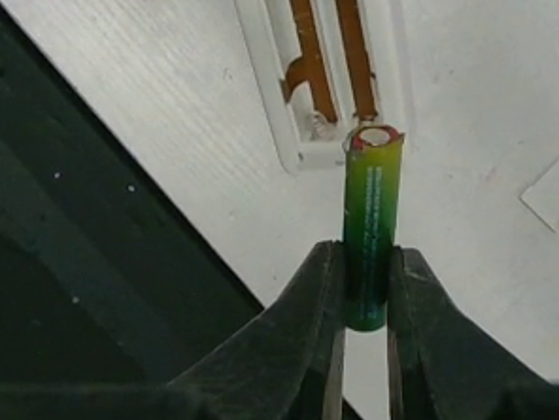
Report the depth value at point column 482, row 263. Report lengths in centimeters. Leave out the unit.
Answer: 36.1
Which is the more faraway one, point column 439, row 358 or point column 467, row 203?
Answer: point column 467, row 203
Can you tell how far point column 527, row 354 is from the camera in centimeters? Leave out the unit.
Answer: 37.1
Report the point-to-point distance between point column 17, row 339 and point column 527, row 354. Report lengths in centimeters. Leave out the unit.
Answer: 25.3
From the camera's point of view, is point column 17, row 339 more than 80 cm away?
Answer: No
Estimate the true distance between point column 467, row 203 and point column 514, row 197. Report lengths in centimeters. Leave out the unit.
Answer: 2.3
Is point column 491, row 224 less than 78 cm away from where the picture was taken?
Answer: Yes
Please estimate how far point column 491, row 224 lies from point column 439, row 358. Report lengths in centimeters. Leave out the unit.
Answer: 28.3
